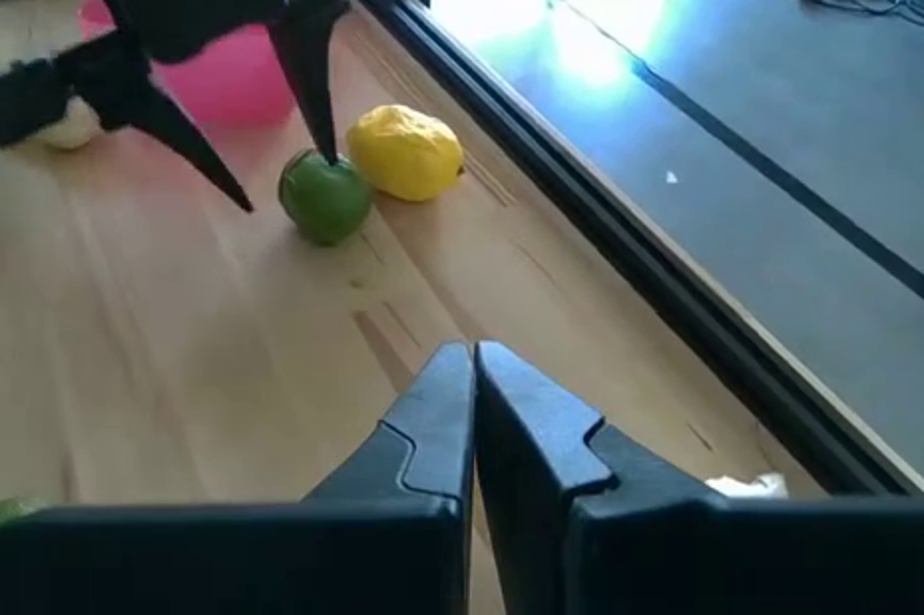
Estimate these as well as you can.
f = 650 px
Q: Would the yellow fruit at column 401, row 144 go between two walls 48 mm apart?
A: No
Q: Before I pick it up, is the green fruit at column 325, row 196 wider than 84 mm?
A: No
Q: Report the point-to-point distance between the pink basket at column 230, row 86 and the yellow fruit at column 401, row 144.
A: Around 123 mm, point to point.
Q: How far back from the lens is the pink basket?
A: Depth: 392 mm.
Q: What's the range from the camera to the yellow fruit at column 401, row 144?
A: Estimated at 346 mm.
